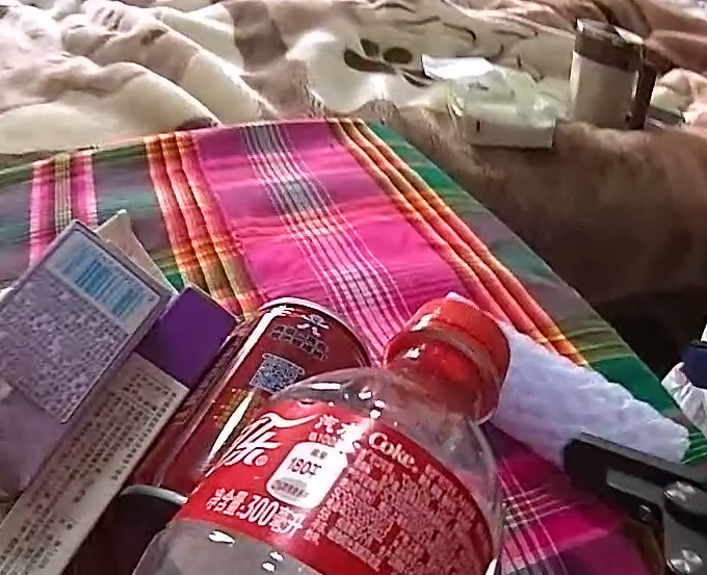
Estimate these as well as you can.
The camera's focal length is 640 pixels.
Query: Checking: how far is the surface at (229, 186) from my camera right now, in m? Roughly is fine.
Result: 0.37 m
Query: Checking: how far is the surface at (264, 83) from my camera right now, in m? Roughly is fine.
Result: 0.69 m
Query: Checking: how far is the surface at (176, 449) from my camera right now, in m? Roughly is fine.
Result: 0.16 m
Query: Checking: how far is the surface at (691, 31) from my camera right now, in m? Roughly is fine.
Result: 1.05 m
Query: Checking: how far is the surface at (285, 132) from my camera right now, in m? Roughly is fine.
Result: 0.43 m
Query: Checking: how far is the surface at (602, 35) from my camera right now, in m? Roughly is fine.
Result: 0.69 m
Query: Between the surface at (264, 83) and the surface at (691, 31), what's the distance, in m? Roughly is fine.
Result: 0.89 m
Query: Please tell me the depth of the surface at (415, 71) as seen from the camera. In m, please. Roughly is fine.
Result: 0.79 m
